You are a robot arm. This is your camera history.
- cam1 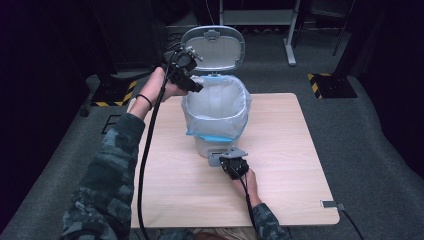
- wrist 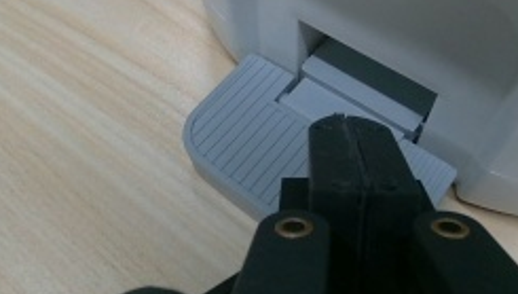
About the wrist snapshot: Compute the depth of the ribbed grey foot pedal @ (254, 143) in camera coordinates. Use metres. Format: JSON {"value_m": 0.122}
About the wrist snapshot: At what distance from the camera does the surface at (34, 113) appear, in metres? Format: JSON {"value_m": 0.145}
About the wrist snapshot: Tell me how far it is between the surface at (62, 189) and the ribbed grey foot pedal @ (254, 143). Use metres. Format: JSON {"value_m": 0.054}
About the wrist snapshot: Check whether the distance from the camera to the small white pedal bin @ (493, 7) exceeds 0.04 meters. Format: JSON {"value": true}
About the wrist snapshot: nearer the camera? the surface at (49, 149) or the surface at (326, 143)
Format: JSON {"value": "surface at (326, 143)"}
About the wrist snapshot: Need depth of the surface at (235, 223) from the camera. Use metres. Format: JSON {"value_m": 0.122}
